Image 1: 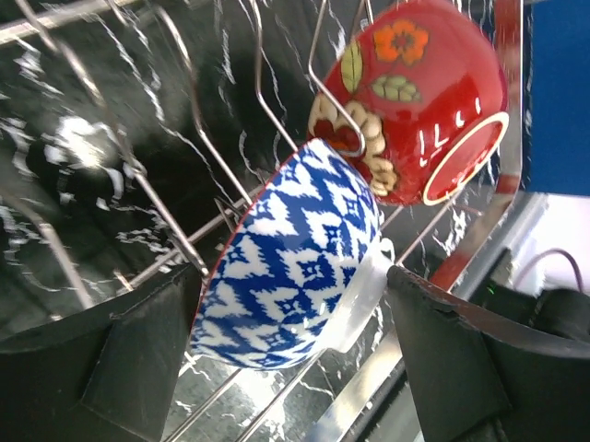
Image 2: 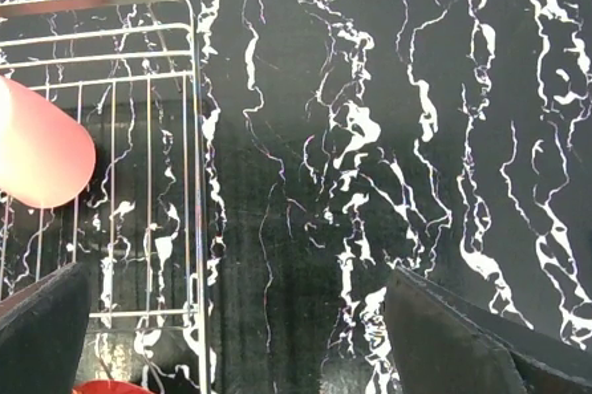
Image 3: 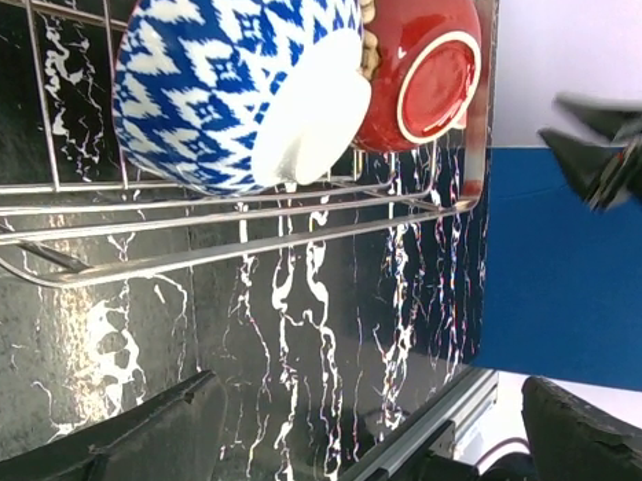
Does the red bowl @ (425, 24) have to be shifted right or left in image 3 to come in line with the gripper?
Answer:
left
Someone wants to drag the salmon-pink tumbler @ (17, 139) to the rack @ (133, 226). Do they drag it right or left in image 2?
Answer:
right
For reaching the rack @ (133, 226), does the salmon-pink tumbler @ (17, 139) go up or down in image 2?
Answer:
down
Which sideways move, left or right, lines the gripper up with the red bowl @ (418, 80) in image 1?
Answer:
right
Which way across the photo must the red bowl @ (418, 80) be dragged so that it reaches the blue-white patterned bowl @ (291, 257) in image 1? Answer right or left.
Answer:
left
